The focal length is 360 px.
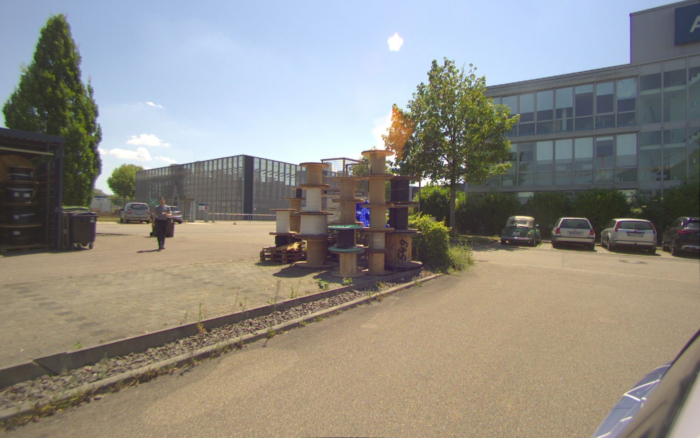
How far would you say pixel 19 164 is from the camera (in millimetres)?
12021

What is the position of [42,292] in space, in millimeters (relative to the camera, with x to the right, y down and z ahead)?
(-4939, 1223, 5898)

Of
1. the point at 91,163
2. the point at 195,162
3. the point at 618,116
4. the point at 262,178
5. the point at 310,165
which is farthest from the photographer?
the point at 195,162

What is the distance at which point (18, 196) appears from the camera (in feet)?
36.5

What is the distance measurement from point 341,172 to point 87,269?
6411 millimetres

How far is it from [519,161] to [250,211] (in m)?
36.5

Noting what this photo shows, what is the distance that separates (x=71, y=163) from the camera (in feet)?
49.7

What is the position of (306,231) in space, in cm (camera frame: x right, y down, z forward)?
(-102, 42, 935)

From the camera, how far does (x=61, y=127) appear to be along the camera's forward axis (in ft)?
49.3

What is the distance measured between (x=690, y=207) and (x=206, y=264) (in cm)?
2394

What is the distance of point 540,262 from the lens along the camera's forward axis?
11.4 meters

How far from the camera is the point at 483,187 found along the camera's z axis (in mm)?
28200

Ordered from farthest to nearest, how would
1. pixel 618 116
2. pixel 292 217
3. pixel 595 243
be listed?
pixel 618 116 > pixel 595 243 > pixel 292 217

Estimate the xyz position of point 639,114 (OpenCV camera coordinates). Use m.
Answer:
(19.49, -6.41, 23.99)

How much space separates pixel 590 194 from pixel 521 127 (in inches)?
310

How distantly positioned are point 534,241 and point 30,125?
75.0ft

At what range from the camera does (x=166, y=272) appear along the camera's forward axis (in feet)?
26.4

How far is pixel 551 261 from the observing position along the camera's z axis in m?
12.1

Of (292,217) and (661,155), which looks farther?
(661,155)

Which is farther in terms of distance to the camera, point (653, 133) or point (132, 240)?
point (653, 133)

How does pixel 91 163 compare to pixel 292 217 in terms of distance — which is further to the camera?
pixel 91 163

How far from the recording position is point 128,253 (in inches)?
438

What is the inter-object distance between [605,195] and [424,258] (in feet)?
55.5
